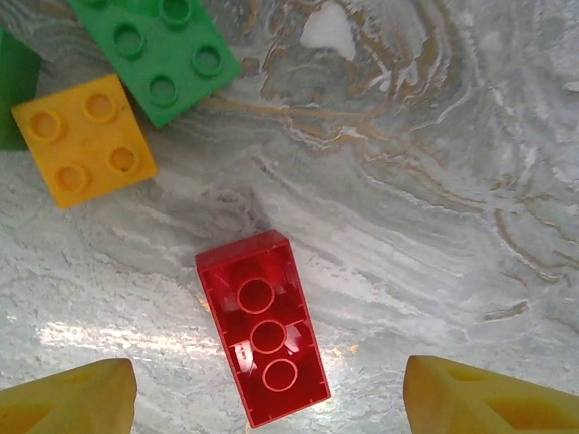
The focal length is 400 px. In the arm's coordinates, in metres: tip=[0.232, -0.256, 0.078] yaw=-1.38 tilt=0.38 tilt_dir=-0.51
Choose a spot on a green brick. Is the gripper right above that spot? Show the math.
Green brick: pixel (163, 49)
Where the gripper would land: (236, 313)
Offset right in the image ≈ -0.022 m
Offset up in the image ≈ 0.084 m
Image right, in the arm's axes = (cos(yaw), sin(yaw)) = (cos(-1.38), sin(-1.38)) = (0.190, -0.982)
Image up, in the arm's axes = (-sin(yaw), cos(yaw)) = (0.982, 0.190)
Move = offset right × image right + offset up × image up = -0.022 × (0.190, -0.982) + 0.084 × (0.982, 0.190) = (0.078, 0.038) m
New position = tip + move = (0.232, -0.256) + (0.078, 0.038) = (0.310, -0.218) m
Length of the move = √(0.078² + 0.038²) = 0.087 m
Lined up (within 0.02 m)? 0.087 ≥ 0.02, so no
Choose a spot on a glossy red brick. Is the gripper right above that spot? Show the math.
Glossy red brick: pixel (263, 330)
Where the gripper would land: (236, 313)
Offset right in the image ≈ 0.010 m
Offset up in the image ≈ -0.007 m
Image right, in the arm's axes = (cos(yaw), sin(yaw)) = (cos(-1.38), sin(-1.38)) = (0.190, -0.982)
Image up, in the arm's axes = (-sin(yaw), cos(yaw)) = (0.982, 0.190)
Move = offset right × image right + offset up × image up = 0.010 × (0.190, -0.982) + (-0.007) × (0.982, 0.190) = (-0.005, -0.011) m
New position = tip + move = (0.232, -0.256) + (-0.005, -0.011) = (0.227, -0.267) m
Length of the move = √((-0.005)² + (-0.011)²) = 0.012 m
Lined up (within 0.02 m)? 0.012 < 0.02, so yes
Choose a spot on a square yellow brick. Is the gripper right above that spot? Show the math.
Square yellow brick: pixel (83, 138)
Where the gripper would land: (236, 313)
Offset right in the image ≈ -0.045 m
Offset up in the image ≈ 0.059 m
Image right, in the arm's axes = (cos(yaw), sin(yaw)) = (cos(-1.38), sin(-1.38)) = (0.190, -0.982)
Image up, in the arm's axes = (-sin(yaw), cos(yaw)) = (0.982, 0.190)
Move = offset right × image right + offset up × image up = -0.045 × (0.190, -0.982) + 0.059 × (0.982, 0.190) = (0.049, 0.055) m
New position = tip + move = (0.232, -0.256) + (0.049, 0.055) = (0.281, -0.201) m
Length of the move = √(0.049² + 0.055²) = 0.074 m
Lined up (within 0.02 m)? 0.074 ≥ 0.02, so no
